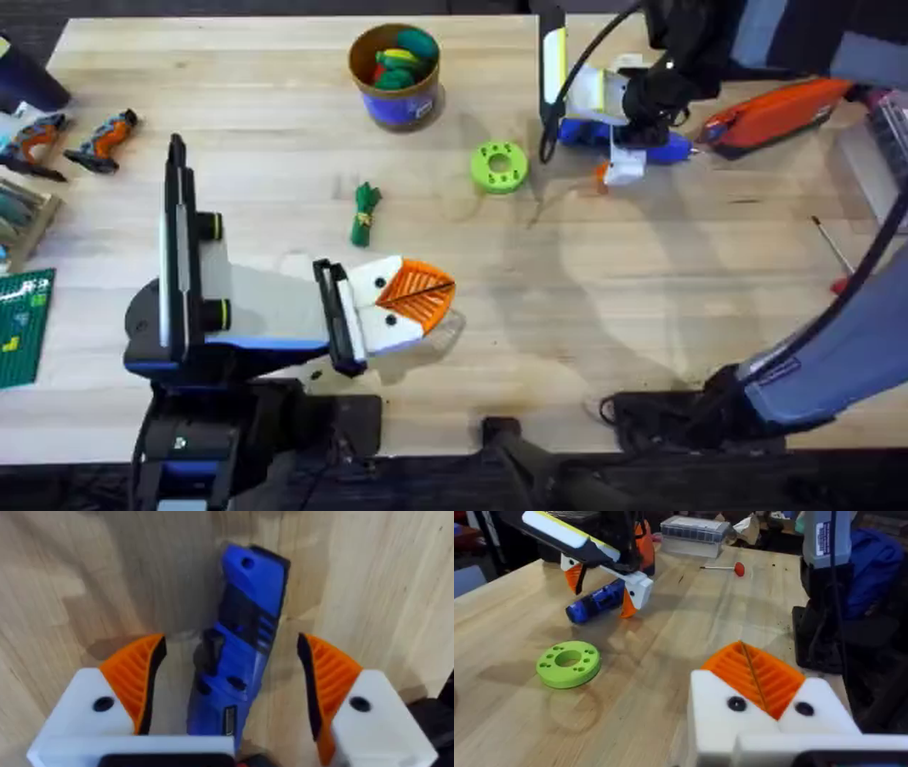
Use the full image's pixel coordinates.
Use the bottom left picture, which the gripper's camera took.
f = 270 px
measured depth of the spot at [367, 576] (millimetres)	224
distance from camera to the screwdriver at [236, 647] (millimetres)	174
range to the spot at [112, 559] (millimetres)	158
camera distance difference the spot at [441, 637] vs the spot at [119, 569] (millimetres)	144
